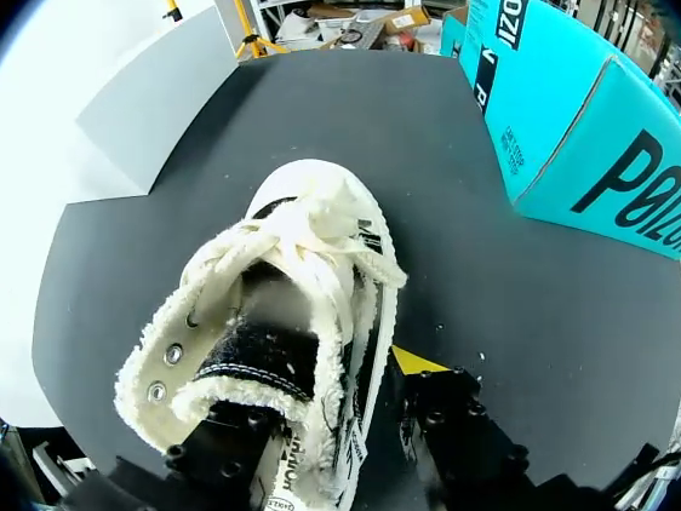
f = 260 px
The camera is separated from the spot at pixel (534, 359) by 13.1 centimeters.
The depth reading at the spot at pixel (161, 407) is 7.2 centimeters.
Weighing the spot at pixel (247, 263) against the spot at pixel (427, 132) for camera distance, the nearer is the spot at pixel (247, 263).
